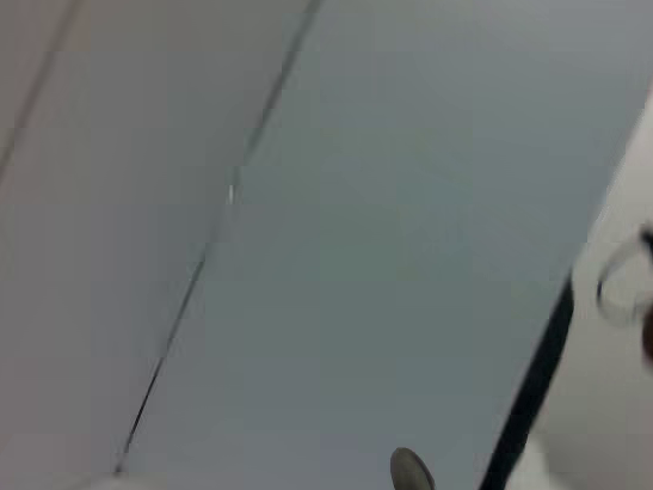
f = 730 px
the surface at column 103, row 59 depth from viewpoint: 0.534 meters
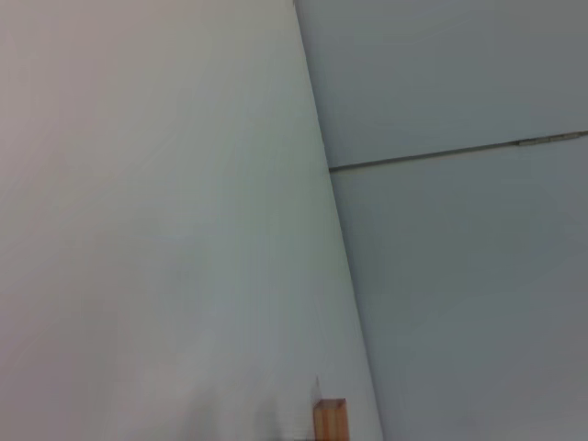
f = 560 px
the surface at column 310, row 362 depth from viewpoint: 0.338 meters
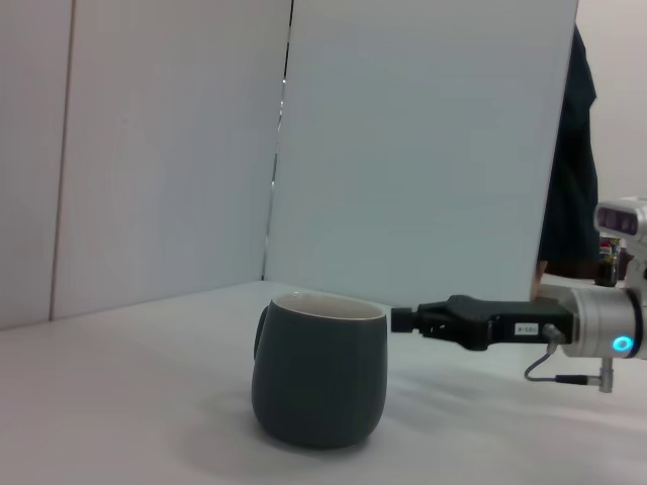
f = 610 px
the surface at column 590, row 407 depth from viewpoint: 0.554 meters
